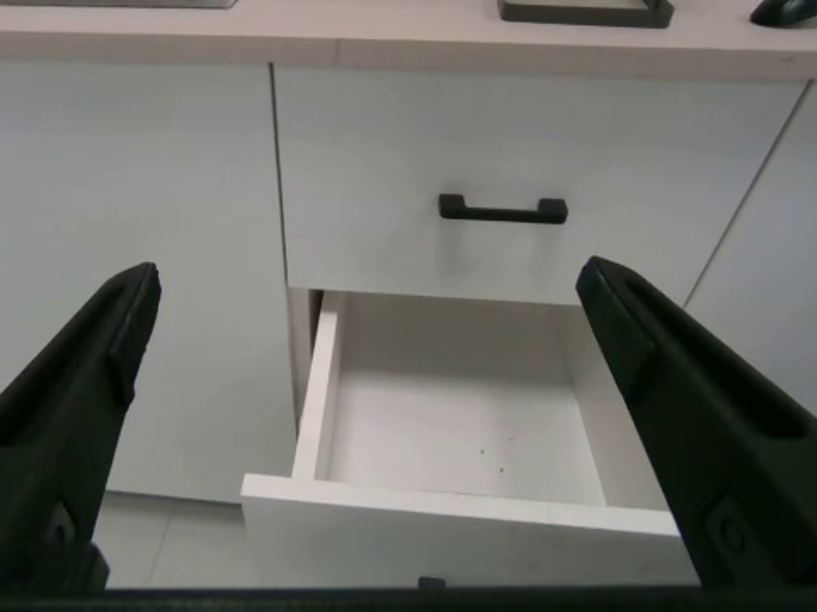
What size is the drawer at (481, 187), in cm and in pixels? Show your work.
True size ≈ 36.2 cm
Opposite edges: (283, 182), (742, 195)
Size in pixels = sqrt((742 - 283)^2 + (195 - 182)^2) = 459 px
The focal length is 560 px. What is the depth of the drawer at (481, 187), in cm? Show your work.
Distance from the camera = focal length * true size / size in pixels = 560 * 36.2 / 459 = 44.2 cm
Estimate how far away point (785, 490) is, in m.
0.07
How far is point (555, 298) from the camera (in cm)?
51.8
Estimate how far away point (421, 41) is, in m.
0.37
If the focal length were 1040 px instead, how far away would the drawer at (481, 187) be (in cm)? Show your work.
Distance from the camera = focal length * true size / size in pixels = 1040 * 36.2 / 459 = 82.0 cm
